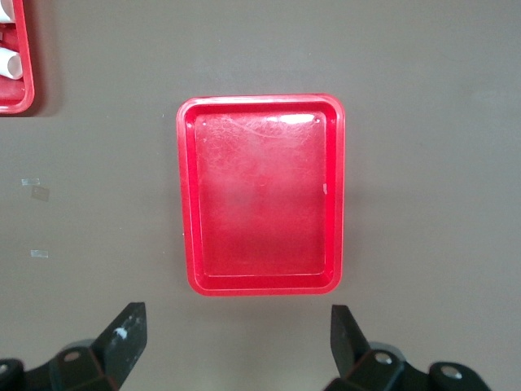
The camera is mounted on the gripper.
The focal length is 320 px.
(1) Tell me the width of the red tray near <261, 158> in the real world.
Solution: The red tray near <261, 158>: about 26.6cm.
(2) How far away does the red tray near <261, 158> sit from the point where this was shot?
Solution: Depth: 53.3cm.
